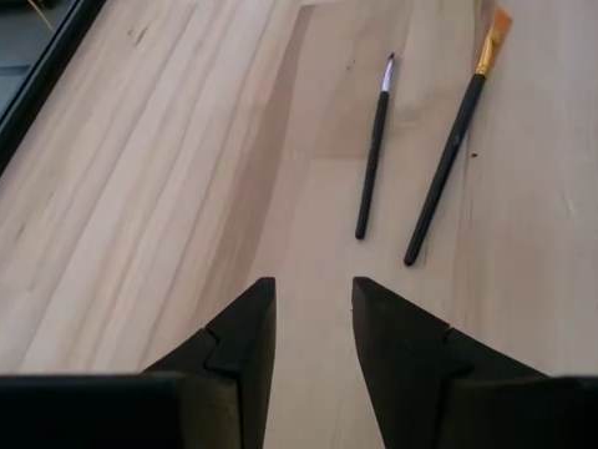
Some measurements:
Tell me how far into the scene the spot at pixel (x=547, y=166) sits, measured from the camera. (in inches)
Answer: 8.7
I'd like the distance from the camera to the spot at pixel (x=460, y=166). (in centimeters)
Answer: 23.4
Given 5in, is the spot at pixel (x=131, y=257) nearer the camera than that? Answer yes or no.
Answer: no
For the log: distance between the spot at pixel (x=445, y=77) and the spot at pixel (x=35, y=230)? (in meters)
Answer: 0.322
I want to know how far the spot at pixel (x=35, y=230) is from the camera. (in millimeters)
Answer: 308
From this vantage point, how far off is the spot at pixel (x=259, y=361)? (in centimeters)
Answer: 7.8
